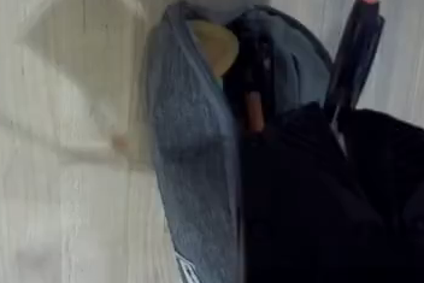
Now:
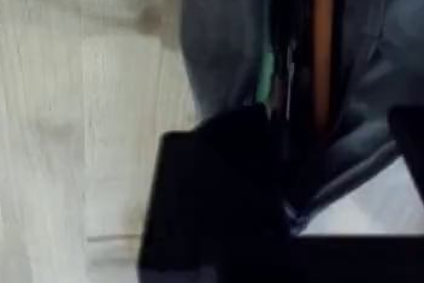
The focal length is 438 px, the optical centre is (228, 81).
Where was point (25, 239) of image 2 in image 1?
out of view
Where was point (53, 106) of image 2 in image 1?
[33, 234]
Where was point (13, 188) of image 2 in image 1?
out of view
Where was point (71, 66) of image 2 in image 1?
[51, 194]
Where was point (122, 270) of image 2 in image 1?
out of view
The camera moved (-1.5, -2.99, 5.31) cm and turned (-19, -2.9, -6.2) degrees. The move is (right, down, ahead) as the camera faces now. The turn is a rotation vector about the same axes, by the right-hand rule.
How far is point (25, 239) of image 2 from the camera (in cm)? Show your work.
In image 1: out of view, so can't triangulate
Depth ≈ 34.4 cm
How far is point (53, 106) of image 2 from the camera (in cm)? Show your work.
In image 1: (33, 234)
Lens distortion: small
Corrected for the turn = (33, 234) rotated by (19, 2.9, 6.2) degrees = (61, 63)
Parallax in y = 63 - 106 = -43 px
Pixels from centre = 63 - 81 = -18 px
Depth = (focal length · move down - pixels from centre · move ahead) / parallax = (438 · (-2.99) - (-18) · 5.31) / (-43) = (-1309.62 - (-95.58)) / (-43) = -1214.04 / (-43) = 28.2 cm
